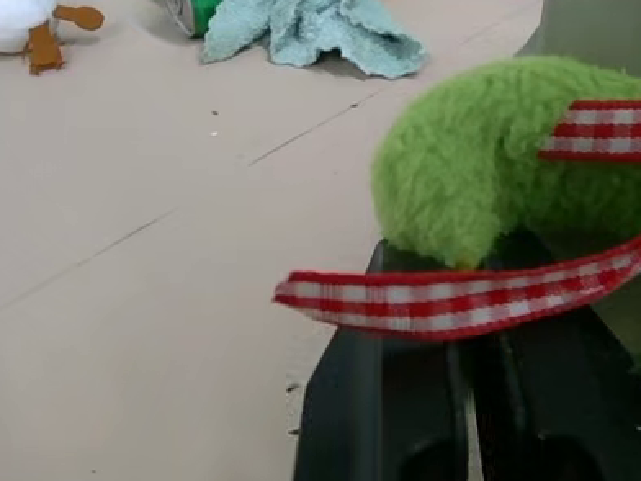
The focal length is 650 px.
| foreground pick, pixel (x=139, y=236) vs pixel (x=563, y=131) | Pixel (x=563, y=131) |
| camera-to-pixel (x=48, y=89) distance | 400 mm |
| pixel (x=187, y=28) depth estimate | 419 mm |
